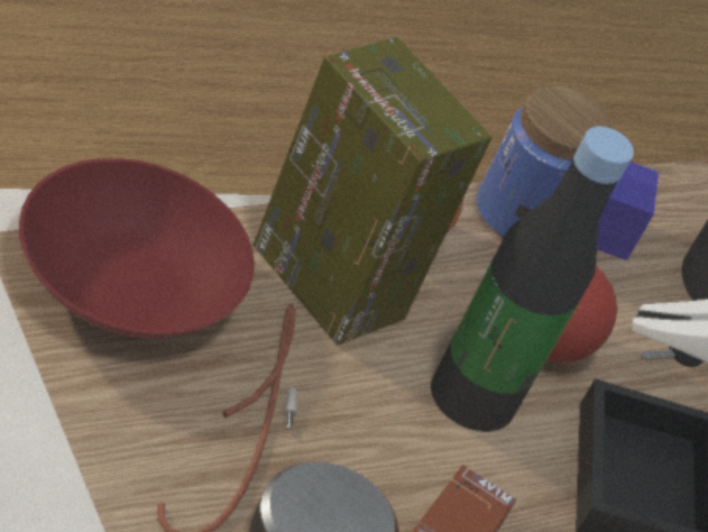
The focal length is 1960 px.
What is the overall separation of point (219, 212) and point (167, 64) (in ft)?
4.449

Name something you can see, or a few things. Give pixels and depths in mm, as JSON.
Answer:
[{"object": "bottle", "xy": [529, 292], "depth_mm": 1192}, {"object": "bowl", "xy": [136, 247], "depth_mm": 1296}]

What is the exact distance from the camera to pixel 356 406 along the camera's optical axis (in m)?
1.262

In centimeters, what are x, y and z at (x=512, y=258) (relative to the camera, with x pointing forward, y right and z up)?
(119.2, 9.6, 0.5)

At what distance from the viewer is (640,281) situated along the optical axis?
1433 mm

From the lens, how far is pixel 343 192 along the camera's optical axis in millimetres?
1243

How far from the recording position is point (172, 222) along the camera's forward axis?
4.290 ft

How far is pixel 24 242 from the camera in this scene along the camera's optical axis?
1221 millimetres

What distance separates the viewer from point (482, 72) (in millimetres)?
2824

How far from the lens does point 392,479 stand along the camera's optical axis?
1228 millimetres

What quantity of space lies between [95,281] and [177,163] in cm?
124.4

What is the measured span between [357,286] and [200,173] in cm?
126.1

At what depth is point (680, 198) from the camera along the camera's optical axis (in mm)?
1515

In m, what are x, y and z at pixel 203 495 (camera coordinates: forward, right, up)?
(1.174, -0.091, -0.138)

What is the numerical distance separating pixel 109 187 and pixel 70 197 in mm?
29
